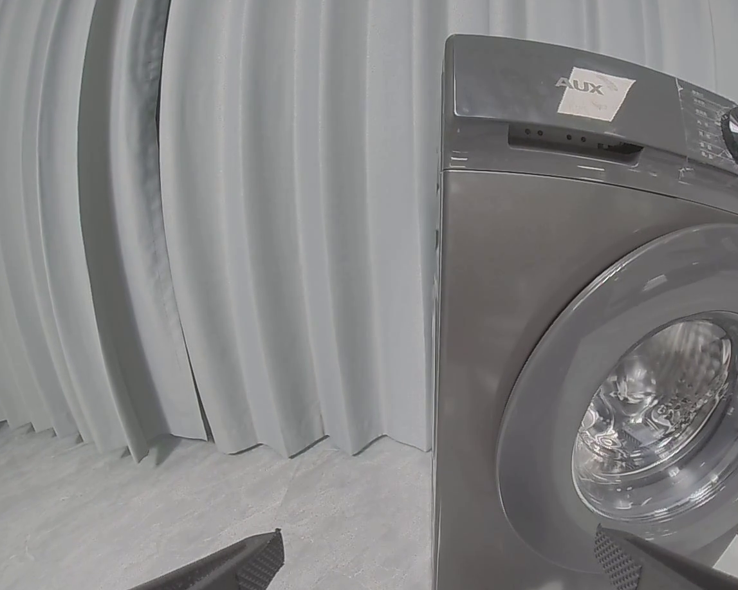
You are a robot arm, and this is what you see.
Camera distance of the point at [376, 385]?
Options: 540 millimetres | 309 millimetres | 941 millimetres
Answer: 941 millimetres
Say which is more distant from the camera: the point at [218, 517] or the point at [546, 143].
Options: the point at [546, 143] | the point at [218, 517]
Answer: the point at [218, 517]
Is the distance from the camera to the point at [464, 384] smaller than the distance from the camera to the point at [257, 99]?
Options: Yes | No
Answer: Yes
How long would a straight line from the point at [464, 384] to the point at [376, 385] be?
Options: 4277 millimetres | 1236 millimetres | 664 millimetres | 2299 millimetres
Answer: 664 millimetres
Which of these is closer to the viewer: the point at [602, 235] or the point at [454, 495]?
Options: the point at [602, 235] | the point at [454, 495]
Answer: the point at [602, 235]
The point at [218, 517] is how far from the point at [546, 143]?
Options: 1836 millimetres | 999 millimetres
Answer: 999 millimetres
